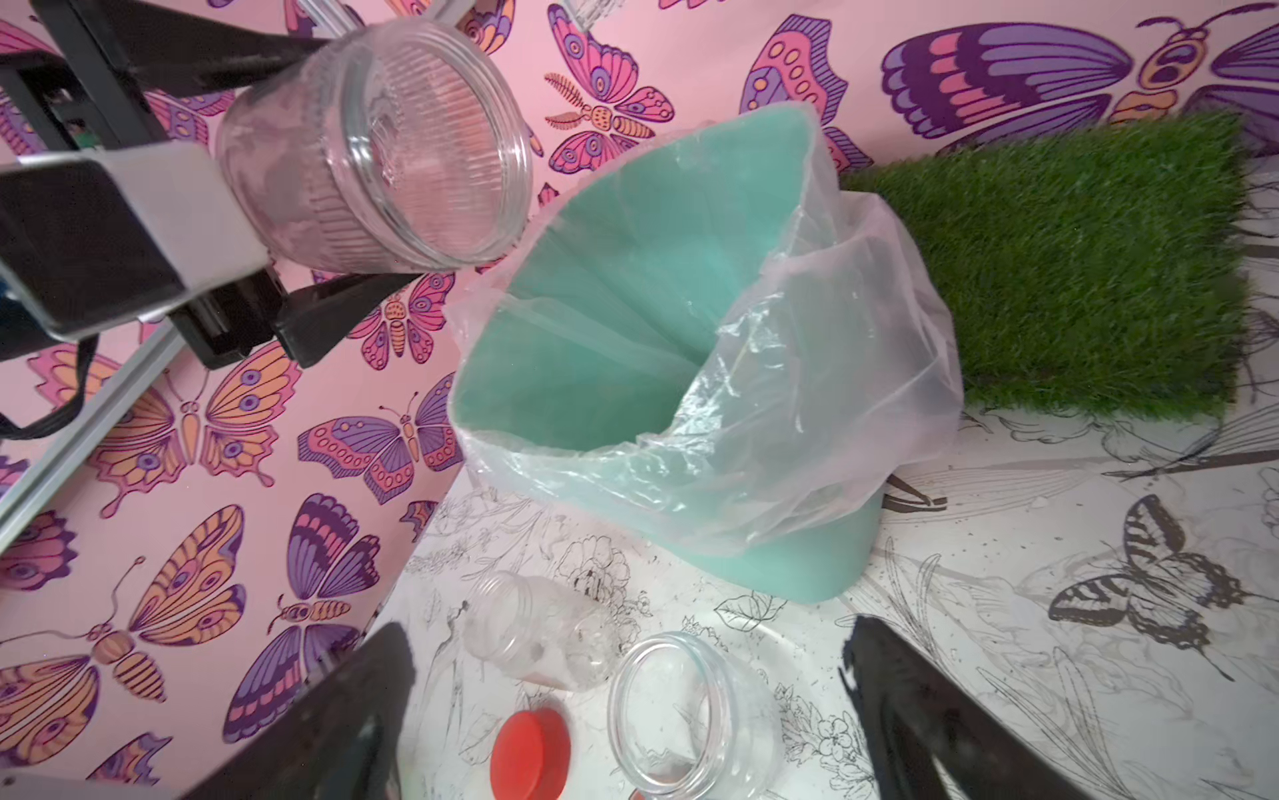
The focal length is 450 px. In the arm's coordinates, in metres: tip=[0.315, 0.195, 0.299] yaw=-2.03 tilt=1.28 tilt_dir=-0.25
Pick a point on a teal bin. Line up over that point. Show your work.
Teal bin: pixel (708, 373)
Going straight down, the gripper lands at: (905, 776)
Offset right in the picture ≈ 0.018 m, ignoring height (the point only appears left of the landing spot because of the viewpoint)
Offset up in the picture ≈ 0.083 m
Picture right, in the arm's axes = (cos(yaw), sin(yaw)) = (cos(-2.03), sin(-2.03)) = (-0.443, -0.896)
Picture up, in the arm's axes = (-sin(yaw), cos(yaw)) = (0.896, -0.443)
Move = offset right × picture right + offset up × picture up = 0.018 × (-0.443, -0.896) + 0.083 × (0.896, -0.443) = (0.066, -0.053) m
New position = tip + move = (0.315, 0.195) + (0.066, -0.053) = (0.381, 0.142) m
Length of the move = √(0.066² + (-0.053)²) = 0.085 m
Lined up before the move (within 0.02 m)? 0.085 ≥ 0.02, so no
